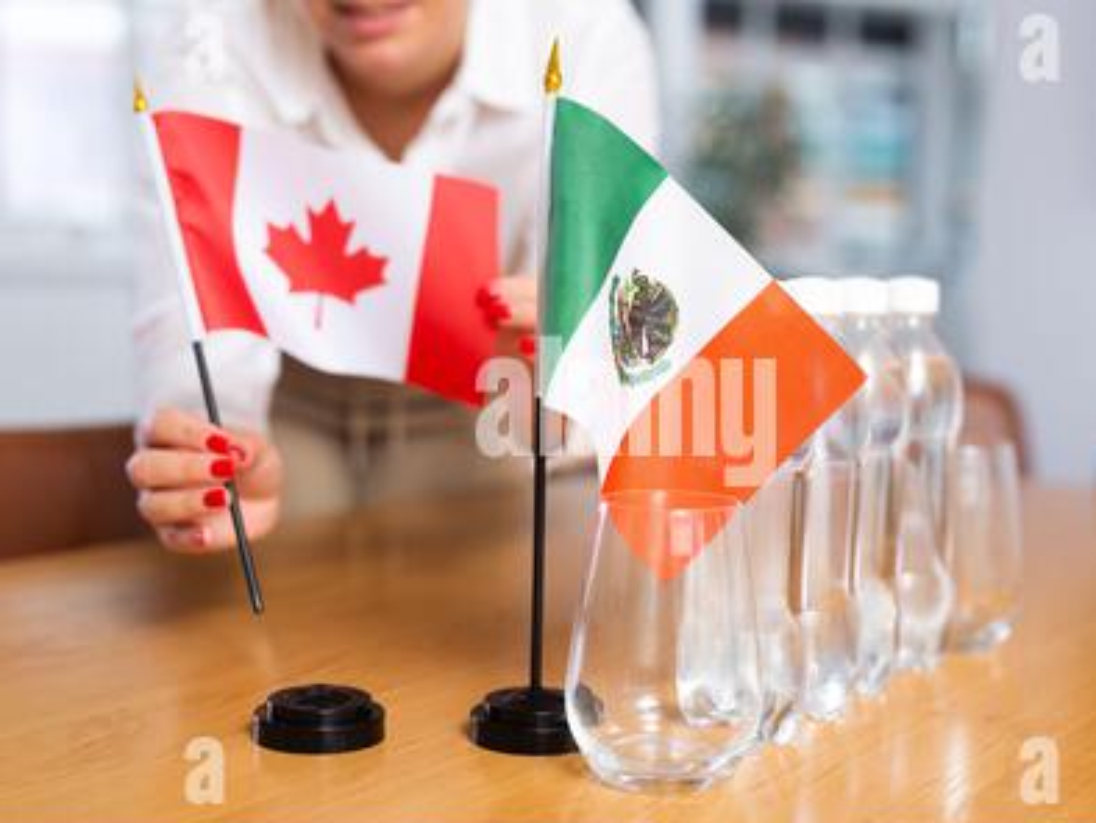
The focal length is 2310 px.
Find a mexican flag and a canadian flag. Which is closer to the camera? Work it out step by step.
Mexican flag: at (671, 332), depth ≈ 105.6 cm
Canadian flag: at (332, 251), depth ≈ 120.5 cm
Comparison: 105.6 < 120.5
Closer to the camera: mexican flag
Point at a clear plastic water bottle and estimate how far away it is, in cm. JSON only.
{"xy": [866, 457], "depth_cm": 116.0}
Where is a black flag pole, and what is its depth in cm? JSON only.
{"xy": [532, 699], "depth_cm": 106.1}
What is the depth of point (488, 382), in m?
1.241
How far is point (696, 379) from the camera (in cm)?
105.4
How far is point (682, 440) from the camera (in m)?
1.054
